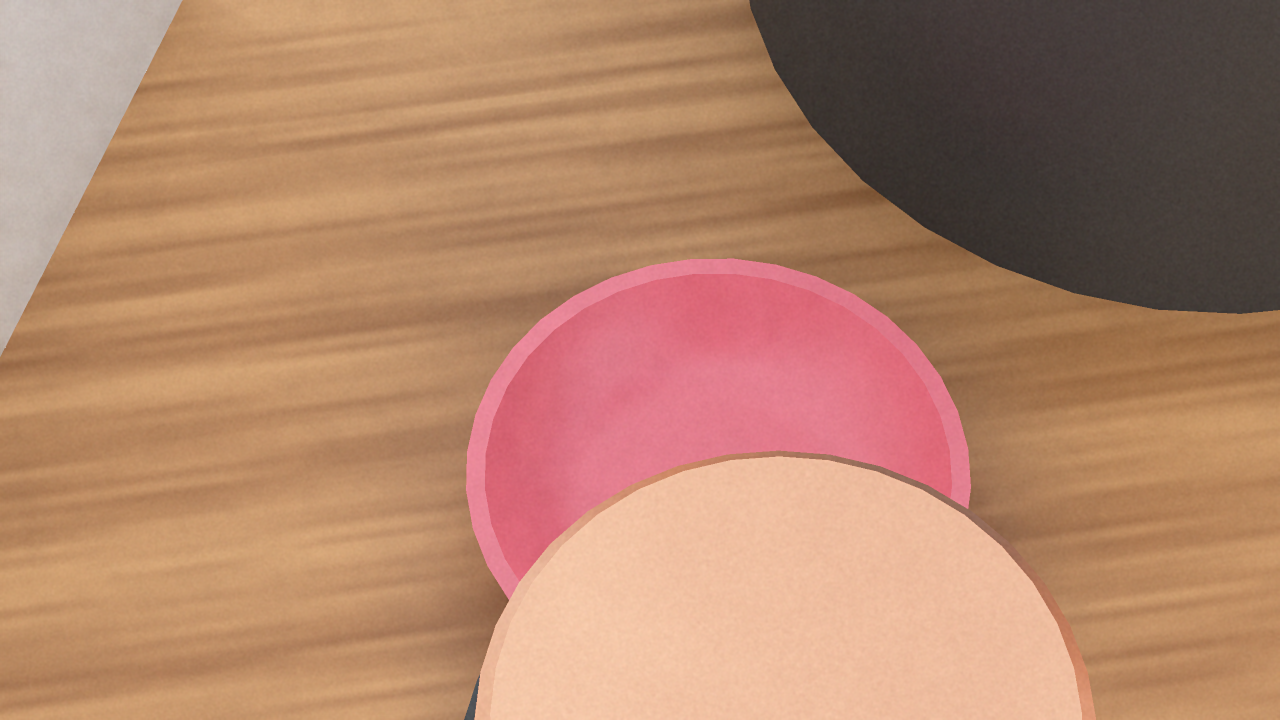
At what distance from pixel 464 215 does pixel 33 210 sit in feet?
0.244

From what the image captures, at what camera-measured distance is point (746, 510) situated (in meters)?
0.394

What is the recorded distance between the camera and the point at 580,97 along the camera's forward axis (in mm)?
558

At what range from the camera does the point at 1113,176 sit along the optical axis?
0.504 meters

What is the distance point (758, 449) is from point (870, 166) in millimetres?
59

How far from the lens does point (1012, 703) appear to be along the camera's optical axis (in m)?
0.380

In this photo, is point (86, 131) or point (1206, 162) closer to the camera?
point (1206, 162)

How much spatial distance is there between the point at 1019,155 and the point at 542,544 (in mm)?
101

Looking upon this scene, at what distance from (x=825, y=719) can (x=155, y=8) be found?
23.5cm

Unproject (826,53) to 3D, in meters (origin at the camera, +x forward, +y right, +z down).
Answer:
(0.532, 0.032, -0.052)

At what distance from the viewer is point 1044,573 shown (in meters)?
0.509

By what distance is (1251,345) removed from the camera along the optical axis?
20.92 inches

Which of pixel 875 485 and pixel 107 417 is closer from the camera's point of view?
pixel 875 485

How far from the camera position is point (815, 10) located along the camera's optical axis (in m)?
0.526

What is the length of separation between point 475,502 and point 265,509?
4.1 cm

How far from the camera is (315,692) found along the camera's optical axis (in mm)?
497

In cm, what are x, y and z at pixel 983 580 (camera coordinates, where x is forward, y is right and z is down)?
(38.9, 4.3, 2.8)

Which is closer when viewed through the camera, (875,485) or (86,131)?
(875,485)

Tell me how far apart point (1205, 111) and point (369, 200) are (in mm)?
150

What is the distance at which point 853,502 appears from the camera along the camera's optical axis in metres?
0.395

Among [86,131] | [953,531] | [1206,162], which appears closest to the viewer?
[953,531]

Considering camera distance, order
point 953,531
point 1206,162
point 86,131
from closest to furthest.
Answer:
point 953,531 < point 1206,162 < point 86,131

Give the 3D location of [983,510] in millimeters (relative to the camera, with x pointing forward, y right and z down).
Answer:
(515, 57, 25)
